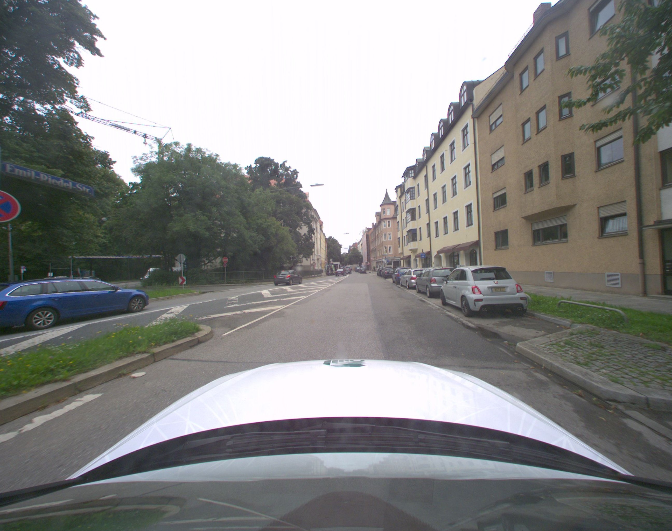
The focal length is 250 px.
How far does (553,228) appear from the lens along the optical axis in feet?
51.3

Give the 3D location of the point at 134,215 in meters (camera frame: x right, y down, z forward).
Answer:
(-23.33, -5.40, 28.42)

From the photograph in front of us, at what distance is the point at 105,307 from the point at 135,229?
2063 centimetres

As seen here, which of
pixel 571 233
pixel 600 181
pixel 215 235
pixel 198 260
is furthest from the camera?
pixel 198 260

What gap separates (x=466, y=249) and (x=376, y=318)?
16.6 meters

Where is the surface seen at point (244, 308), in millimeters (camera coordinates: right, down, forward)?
(-3708, 1701, 9674)

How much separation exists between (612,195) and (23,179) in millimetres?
16514

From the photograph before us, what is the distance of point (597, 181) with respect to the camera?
10.5 m

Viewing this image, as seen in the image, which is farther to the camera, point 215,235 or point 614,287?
point 215,235

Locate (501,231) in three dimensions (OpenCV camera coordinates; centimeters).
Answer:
(1113, -225, 1744)

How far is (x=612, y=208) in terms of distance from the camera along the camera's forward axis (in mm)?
10080

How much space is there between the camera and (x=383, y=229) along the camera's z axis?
219ft

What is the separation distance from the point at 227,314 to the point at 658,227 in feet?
48.5

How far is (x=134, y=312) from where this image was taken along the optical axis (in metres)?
10.1

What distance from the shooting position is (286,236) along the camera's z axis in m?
35.3

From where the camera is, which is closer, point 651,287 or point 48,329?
point 48,329

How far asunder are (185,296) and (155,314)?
7593mm

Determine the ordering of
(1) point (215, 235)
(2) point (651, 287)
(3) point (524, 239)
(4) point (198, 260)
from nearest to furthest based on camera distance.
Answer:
1. (2) point (651, 287)
2. (3) point (524, 239)
3. (1) point (215, 235)
4. (4) point (198, 260)

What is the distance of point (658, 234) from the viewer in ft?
28.2

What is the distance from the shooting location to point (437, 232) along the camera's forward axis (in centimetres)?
3043

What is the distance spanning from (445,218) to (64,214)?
29.3 metres

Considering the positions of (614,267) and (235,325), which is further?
(614,267)

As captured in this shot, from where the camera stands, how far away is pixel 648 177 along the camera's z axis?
28.7 feet
